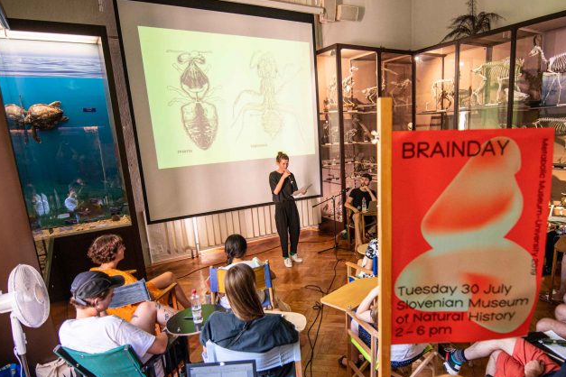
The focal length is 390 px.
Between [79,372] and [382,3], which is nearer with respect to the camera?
[79,372]

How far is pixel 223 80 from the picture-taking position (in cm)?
543

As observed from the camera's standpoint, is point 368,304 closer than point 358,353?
Yes

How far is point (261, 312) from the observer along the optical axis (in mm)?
2167

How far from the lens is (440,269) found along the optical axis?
3.66 feet

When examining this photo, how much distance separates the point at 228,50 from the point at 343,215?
9.76 ft

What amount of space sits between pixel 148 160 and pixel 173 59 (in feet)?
4.25

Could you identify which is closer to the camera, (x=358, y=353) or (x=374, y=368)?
(x=374, y=368)

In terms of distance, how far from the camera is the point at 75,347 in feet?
7.45

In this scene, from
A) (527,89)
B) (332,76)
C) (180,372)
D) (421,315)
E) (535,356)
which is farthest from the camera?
(332,76)

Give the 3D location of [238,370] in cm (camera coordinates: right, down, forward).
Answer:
(-20, 86, 179)

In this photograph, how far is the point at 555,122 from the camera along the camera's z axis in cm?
480

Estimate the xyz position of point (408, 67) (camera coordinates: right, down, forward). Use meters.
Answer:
(2.24, -2.11, 6.81)

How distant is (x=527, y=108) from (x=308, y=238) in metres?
3.90

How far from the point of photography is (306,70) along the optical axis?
604cm

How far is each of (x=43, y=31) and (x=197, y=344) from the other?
11.7 feet

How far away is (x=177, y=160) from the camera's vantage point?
17.1 feet

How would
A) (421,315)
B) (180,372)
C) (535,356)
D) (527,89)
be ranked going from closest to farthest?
(421,315) < (535,356) < (180,372) < (527,89)

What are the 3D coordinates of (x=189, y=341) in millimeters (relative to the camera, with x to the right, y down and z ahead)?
(-899, 1511, 3793)

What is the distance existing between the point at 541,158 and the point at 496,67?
5202mm

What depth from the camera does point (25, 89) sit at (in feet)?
15.7

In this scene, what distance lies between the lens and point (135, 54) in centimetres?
490

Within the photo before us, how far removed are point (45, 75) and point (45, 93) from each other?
0.20m
